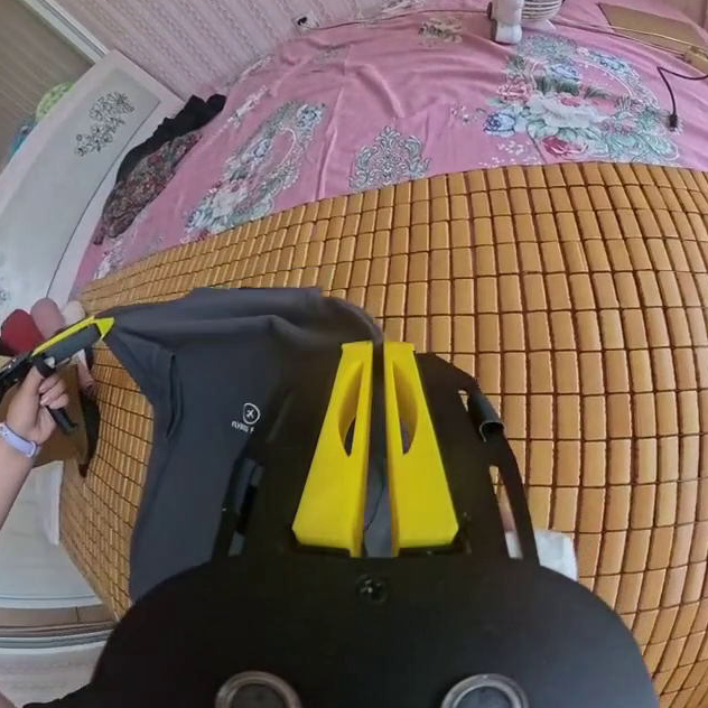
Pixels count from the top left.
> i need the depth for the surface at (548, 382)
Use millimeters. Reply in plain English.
The surface at (548, 382) lies at roughly 246 millimeters from the camera.
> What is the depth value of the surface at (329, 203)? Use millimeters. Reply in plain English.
The range from the camera to the surface at (329, 203) is 434 millimeters.
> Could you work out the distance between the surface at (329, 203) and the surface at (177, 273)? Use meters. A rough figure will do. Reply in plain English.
The surface at (177, 273) lies at a distance from the surface at (329, 203) of about 0.36 meters.
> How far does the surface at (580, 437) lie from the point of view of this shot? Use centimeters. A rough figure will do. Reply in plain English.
Looking through the camera, the surface at (580, 437) is about 22 centimeters away.
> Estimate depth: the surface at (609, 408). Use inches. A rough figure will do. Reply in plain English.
The distance from the camera to the surface at (609, 408) is 8 inches.
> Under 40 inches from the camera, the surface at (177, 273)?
yep
